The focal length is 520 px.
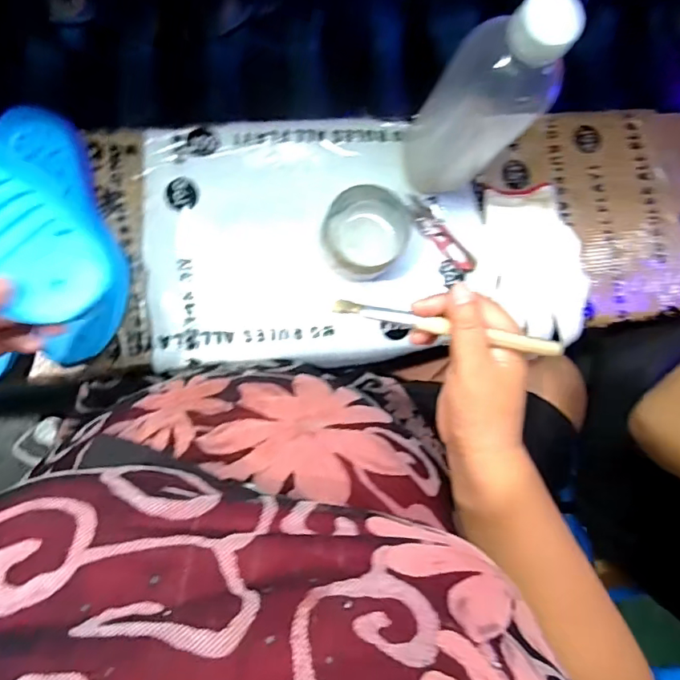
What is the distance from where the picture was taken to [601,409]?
0.750m

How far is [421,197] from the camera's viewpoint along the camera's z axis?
55.8 centimetres

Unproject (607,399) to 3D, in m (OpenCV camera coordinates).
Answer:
(0.384, 0.086, 0.739)

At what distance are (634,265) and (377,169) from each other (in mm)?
314

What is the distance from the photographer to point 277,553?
228 mm

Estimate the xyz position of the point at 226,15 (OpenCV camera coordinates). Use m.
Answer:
(-0.123, -0.352, 0.559)

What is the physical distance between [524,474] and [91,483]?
263mm

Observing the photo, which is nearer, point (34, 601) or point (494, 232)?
point (34, 601)

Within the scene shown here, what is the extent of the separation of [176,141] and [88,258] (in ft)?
0.746

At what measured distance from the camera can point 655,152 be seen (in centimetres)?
61.7

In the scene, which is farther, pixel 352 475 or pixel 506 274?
pixel 506 274

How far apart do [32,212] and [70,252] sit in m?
0.032

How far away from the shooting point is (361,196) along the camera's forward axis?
0.499 metres

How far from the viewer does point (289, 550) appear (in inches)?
9.08

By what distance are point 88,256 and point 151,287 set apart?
15.5 cm

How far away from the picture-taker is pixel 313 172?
21.11 inches

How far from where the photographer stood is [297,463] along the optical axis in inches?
12.74

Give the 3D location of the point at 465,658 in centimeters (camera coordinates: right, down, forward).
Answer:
(5.1, 12.9, 20.9)

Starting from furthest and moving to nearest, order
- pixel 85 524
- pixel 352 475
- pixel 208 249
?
pixel 208 249, pixel 352 475, pixel 85 524

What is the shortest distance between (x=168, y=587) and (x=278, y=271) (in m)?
0.367

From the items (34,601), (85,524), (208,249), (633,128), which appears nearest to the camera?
(34,601)

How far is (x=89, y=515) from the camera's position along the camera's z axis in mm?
213

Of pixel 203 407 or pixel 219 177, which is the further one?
pixel 219 177
